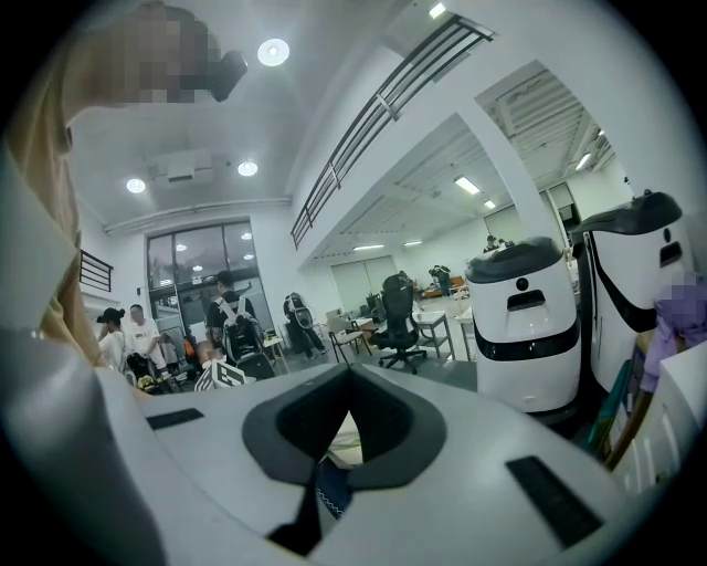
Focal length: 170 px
[request] From the camera, how far is the spot at pixel x=398, y=194 in meters? Round it. Tell me briefly.
[reply] That's 2.7 m.
[request] Please report the distance between the lens and the spot at pixel x=411, y=354. Report lengths in meters. Round it. Tell me briefly.
[reply] Roughly 2.1 m from the viewpoint.
[request] Range to the spot at pixel x=270, y=333 in meters? Round it. Tell me briefly.
[reply] It's 5.0 m away.
[request] is the spot at pixel x=472, y=357 closer than 0.66 m to the camera
[reply] No.
[request] How far is the spot at pixel x=230, y=231 from where the picture was taken in meters? Round it. Tell me briefly.
[reply] 5.0 m from the camera.
[request] So how far away from us is the spot at pixel x=378, y=208 in this picture in meters? Round it. Tell me briefly.
[reply] It's roughly 3.4 m from the lens.
